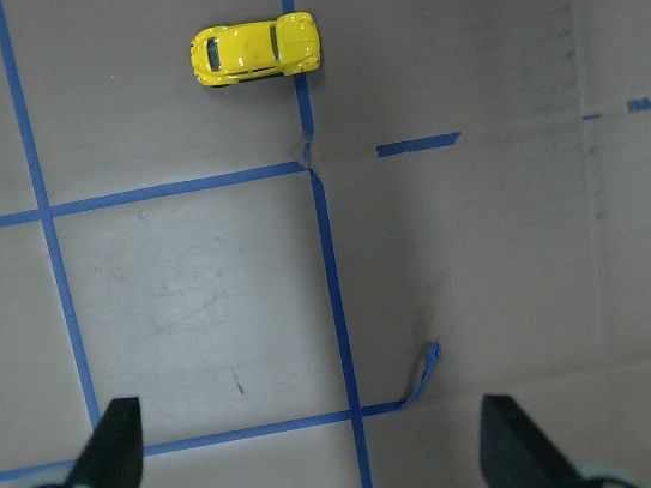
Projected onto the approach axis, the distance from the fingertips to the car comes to twelve inches.
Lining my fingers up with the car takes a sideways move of one inch to the left.
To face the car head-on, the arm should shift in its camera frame up.
